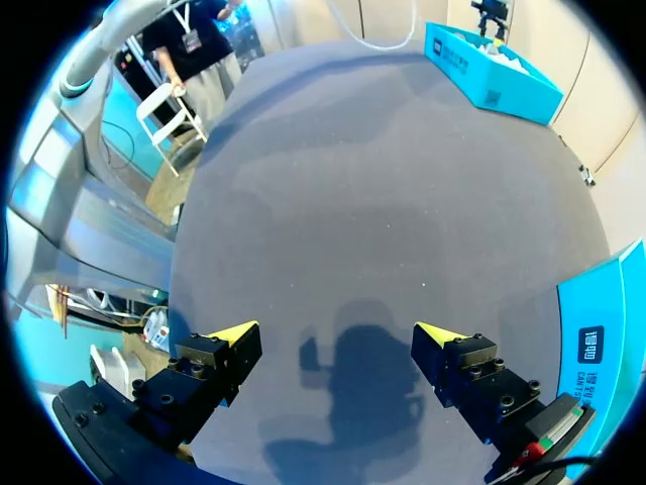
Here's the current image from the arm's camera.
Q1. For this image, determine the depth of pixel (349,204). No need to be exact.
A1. 28 cm.

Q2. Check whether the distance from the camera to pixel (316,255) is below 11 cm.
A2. Nope.

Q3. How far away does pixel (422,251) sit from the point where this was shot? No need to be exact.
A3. 25 cm.

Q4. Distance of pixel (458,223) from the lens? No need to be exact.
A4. 25 cm.

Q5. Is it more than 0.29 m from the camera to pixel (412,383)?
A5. Nope.

